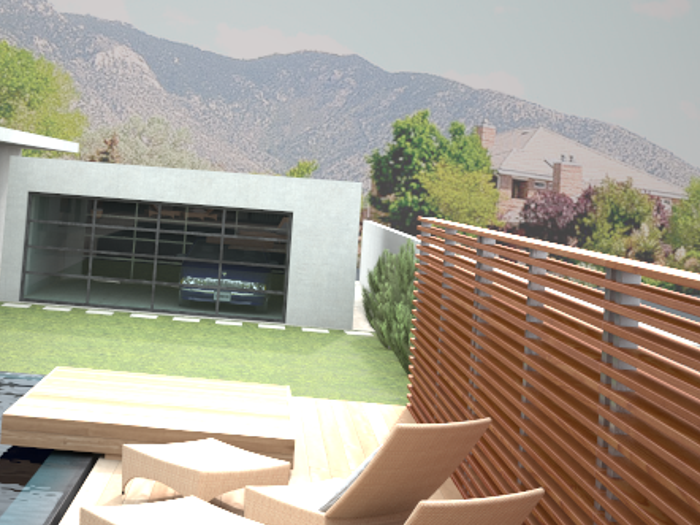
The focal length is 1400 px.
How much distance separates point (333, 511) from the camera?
7.41 metres

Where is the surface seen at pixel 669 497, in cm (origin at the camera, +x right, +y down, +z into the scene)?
(109, 79, 521)

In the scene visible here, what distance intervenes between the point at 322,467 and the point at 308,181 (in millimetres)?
17030

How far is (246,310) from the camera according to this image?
2716 cm

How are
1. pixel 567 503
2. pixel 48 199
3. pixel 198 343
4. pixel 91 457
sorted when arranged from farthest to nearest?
pixel 48 199, pixel 198 343, pixel 91 457, pixel 567 503

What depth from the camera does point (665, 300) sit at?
5141 mm

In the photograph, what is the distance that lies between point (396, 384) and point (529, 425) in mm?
12100

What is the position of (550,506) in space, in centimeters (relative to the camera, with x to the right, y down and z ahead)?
(92, 112, 697)

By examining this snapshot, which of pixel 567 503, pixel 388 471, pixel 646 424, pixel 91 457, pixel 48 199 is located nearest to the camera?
pixel 646 424

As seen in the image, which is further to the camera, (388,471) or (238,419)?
(238,419)

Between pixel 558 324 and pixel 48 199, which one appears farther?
pixel 48 199

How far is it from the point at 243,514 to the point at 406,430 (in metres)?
1.80

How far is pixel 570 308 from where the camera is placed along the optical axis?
6.67 meters

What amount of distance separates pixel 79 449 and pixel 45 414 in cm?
35

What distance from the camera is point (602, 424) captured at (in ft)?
20.1

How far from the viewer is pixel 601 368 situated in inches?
238

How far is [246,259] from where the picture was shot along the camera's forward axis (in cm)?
2711

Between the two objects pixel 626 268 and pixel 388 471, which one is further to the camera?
pixel 388 471

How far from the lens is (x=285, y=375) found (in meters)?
19.6

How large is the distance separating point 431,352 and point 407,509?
3.94 m

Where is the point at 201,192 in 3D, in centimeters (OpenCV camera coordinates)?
(-283, -131, 2684)

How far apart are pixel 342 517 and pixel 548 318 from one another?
1.50m

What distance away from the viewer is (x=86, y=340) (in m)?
21.6
